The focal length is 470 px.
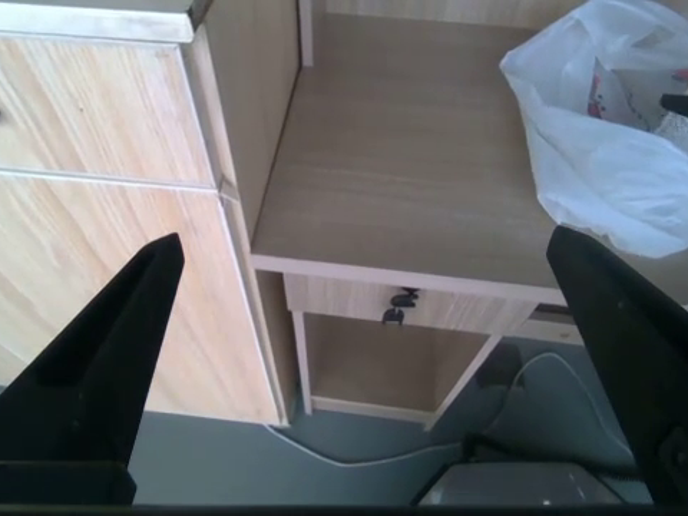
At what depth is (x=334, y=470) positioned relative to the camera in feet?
3.288

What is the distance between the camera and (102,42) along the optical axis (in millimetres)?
280

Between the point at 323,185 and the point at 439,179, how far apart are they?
13.1 centimetres

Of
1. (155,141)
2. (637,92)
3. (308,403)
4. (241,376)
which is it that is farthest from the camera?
(308,403)

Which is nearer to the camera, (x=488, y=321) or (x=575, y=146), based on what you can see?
(x=575, y=146)

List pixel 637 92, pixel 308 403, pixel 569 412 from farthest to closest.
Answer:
1. pixel 569 412
2. pixel 308 403
3. pixel 637 92

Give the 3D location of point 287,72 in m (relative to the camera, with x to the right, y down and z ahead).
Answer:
(-0.069, -0.223, 0.580)

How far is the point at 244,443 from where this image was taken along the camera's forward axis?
1.022 meters

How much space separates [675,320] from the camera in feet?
0.305

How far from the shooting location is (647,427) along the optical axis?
93 mm

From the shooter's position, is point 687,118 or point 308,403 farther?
point 308,403

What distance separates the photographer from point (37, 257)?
0.497m

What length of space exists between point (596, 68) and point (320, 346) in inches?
27.30

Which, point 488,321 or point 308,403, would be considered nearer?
point 488,321

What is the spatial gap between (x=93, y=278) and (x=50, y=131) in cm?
22.4

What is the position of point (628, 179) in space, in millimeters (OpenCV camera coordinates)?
(262, -72, 460)

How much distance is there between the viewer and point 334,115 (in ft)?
1.983

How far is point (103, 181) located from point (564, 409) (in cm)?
106.9

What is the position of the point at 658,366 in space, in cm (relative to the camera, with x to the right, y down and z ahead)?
(5.7, 2.0, 9.0)

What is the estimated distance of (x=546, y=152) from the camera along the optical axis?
51.1 cm

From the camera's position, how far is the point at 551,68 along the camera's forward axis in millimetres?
604

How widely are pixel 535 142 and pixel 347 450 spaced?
2.490 ft

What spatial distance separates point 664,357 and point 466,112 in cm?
57.6
